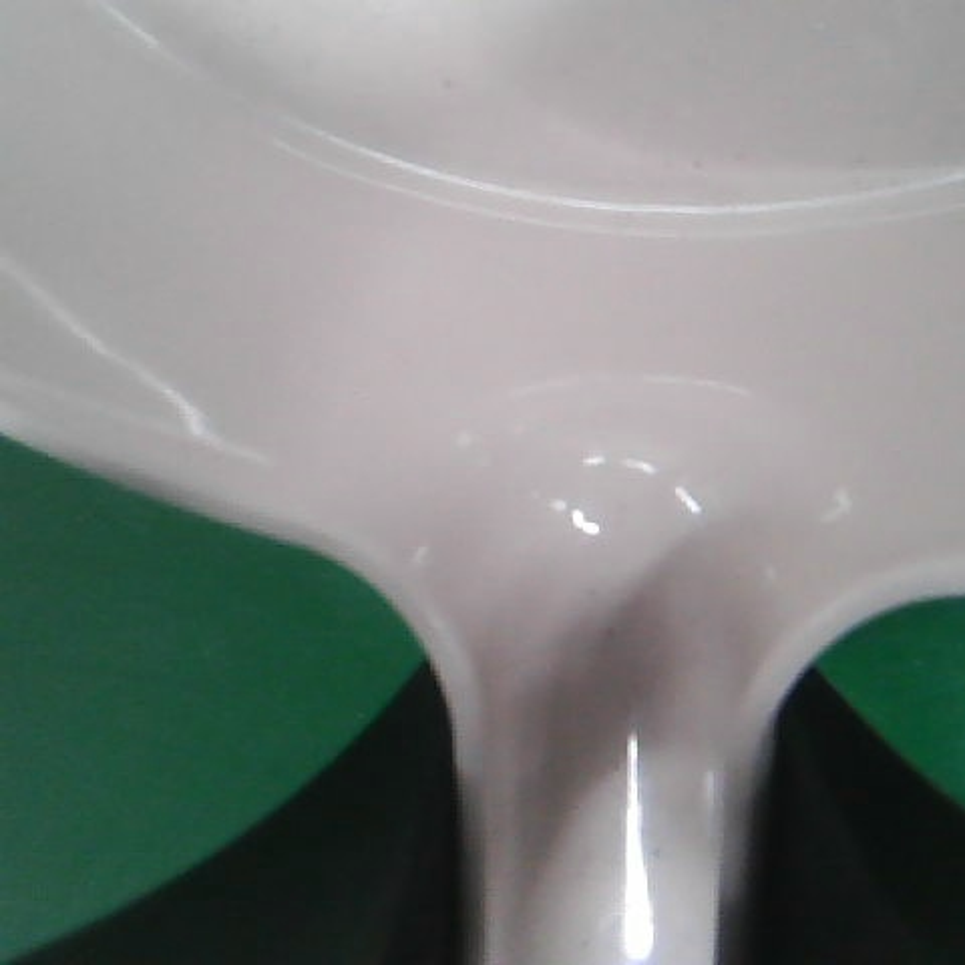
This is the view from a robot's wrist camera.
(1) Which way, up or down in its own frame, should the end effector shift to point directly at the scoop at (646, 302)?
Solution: Up
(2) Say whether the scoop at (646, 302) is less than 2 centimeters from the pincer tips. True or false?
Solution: False
